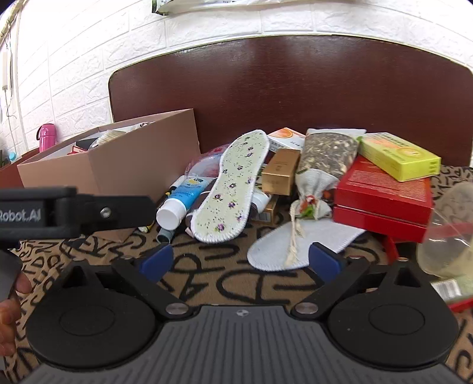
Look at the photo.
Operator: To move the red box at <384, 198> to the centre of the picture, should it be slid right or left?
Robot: left
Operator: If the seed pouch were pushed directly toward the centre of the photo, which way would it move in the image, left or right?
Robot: left
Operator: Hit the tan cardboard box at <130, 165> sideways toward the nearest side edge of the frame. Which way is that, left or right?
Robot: left
